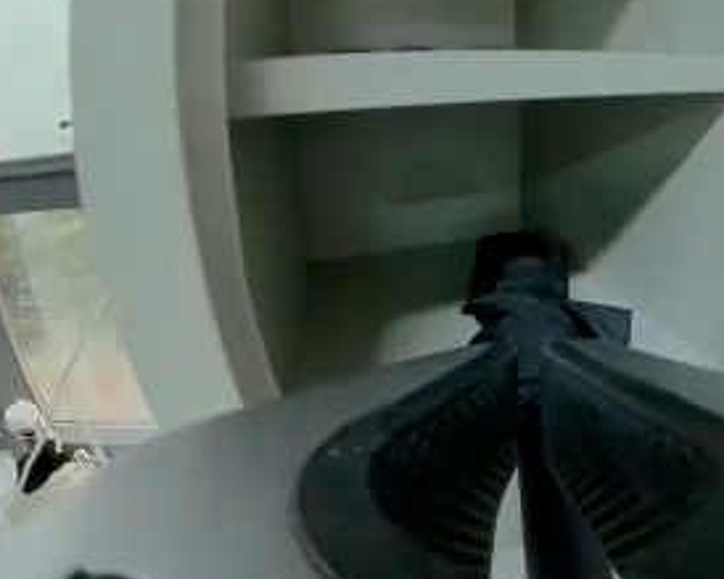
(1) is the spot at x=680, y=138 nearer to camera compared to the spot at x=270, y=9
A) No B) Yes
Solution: B) Yes
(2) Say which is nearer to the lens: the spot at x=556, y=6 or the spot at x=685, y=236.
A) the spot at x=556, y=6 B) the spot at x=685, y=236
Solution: B) the spot at x=685, y=236
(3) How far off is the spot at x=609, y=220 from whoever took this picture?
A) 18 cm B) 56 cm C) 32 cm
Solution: C) 32 cm
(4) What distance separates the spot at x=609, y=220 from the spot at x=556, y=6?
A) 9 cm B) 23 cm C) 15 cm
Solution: B) 23 cm
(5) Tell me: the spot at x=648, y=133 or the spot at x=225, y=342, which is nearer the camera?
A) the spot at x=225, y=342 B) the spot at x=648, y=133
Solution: A) the spot at x=225, y=342
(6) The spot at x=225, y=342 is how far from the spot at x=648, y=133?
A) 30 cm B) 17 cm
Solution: A) 30 cm
